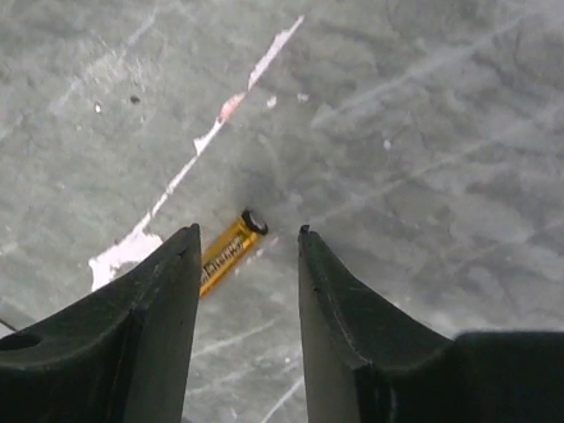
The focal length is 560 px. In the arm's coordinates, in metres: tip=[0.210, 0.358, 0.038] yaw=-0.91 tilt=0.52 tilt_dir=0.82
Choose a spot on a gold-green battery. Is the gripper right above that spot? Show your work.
Gold-green battery: at (248, 228)
Where the gripper would land: (258, 200)
Offset right in the image ≈ -0.003 m
Offset up in the image ≈ -0.009 m
Image right, in the arm's axes = (cos(yaw), sin(yaw)) = (cos(-0.91), sin(-0.91)) = (0.614, -0.790)
Image up, in the arm's axes = (-sin(yaw), cos(yaw)) = (0.790, 0.614)
Move = offset right * image right + offset up * image up = -0.003 * (0.614, -0.790) + (-0.009) * (0.790, 0.614) = (-0.009, -0.003) m
Goal = tip + move = (0.210, 0.358) + (-0.009, -0.003) = (0.201, 0.355) m
Length of the move = sqrt((-0.009)^2 + (-0.003)^2) = 0.009 m
Lined up (within 0.02 m)? 0.009 < 0.02, so yes
